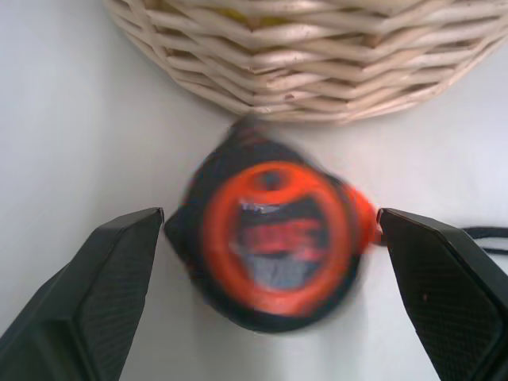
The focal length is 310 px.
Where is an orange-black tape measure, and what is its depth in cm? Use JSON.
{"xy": [274, 239], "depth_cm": 7.7}
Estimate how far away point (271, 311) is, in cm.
7.5
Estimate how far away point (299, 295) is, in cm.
7.6
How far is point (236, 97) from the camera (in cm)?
11.3
